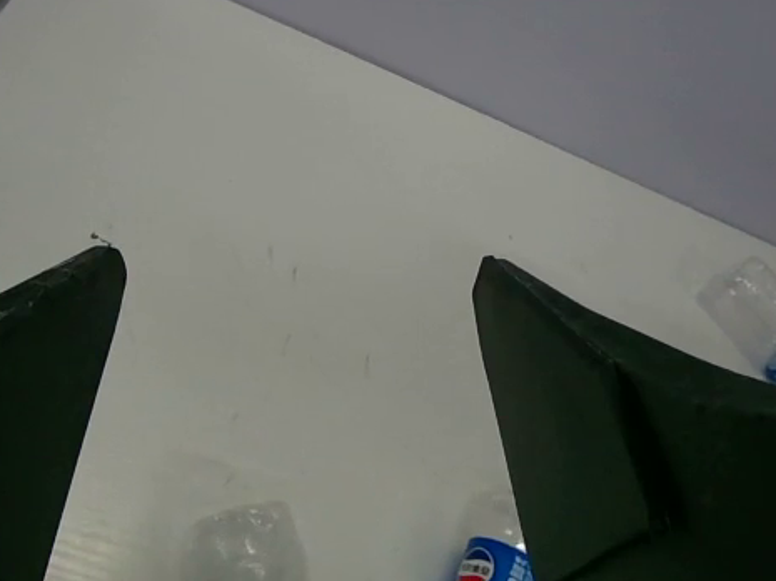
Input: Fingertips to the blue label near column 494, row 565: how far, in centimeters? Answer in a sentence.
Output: From the fingertips, the distance to the blue label near column 494, row 565 comes to 33.7 centimetres.
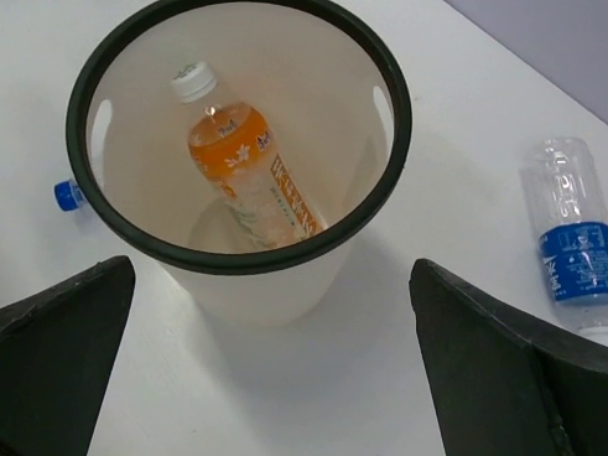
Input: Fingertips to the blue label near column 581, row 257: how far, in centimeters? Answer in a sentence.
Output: From the fingertips, the distance to the blue label near column 581, row 257 comes to 39.3 centimetres.
